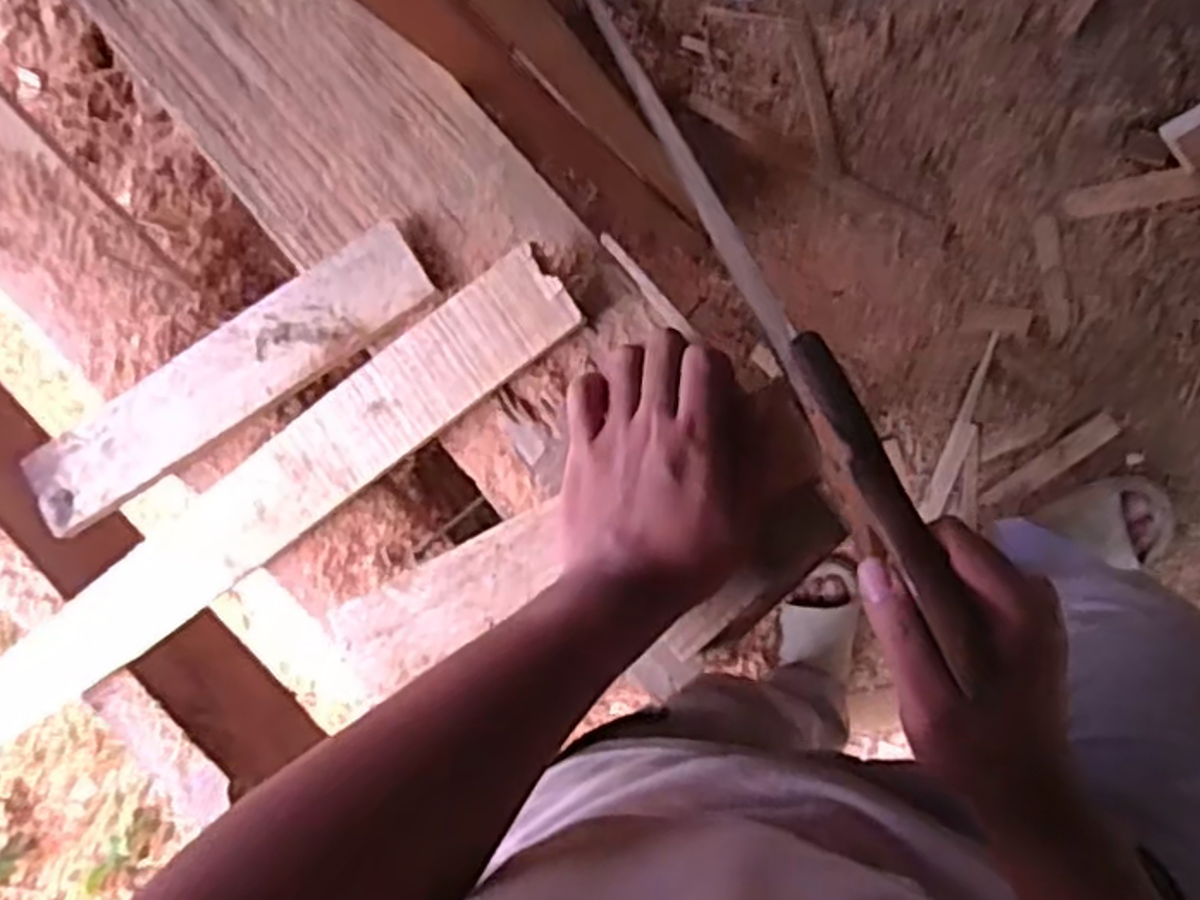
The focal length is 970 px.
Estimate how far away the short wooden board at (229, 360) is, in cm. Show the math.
Edge pixels: (38, 502), (418, 258)
Actual span ~ 28.6 cm
Apparent span = sqrt((418 - 38)**2 + (502 - 258)**2) = 452 px
Depth = focal length * actual span / apparent span = 970 * 28.6 / 452 = 61.4 cm
